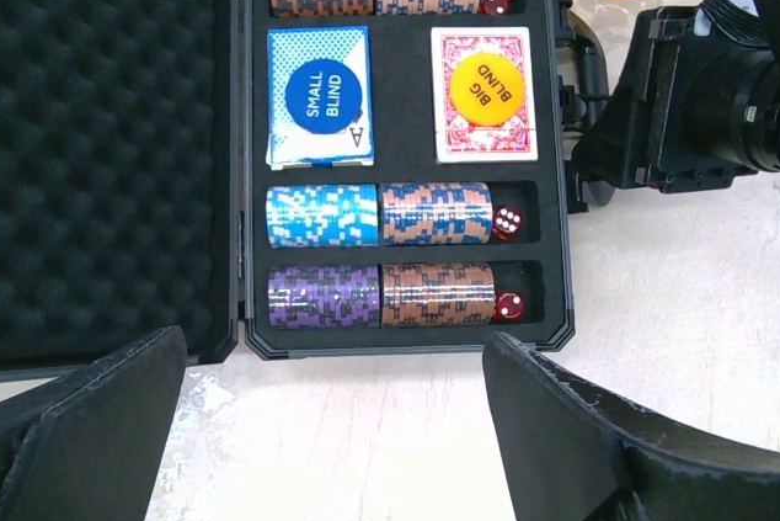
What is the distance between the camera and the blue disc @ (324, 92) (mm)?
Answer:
I'd say 336 mm.
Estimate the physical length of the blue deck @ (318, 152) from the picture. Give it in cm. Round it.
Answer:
I'd put the blue deck @ (318, 152) at 9 cm.
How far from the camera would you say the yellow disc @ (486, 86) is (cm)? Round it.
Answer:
The yellow disc @ (486, 86) sits about 34 cm away.
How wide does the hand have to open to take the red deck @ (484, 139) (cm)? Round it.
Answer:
Close to 6 cm.
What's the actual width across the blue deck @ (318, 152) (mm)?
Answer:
About 64 mm, judging by the image.
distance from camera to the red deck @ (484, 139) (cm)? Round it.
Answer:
About 34 cm.
